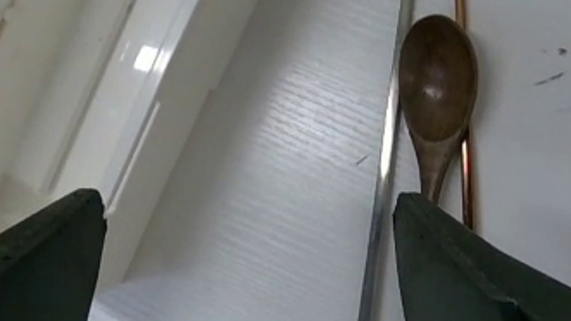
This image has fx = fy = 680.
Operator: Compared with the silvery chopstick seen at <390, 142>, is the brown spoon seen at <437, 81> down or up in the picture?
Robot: up
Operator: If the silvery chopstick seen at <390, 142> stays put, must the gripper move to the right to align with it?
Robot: yes
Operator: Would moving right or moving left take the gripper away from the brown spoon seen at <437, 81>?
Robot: left
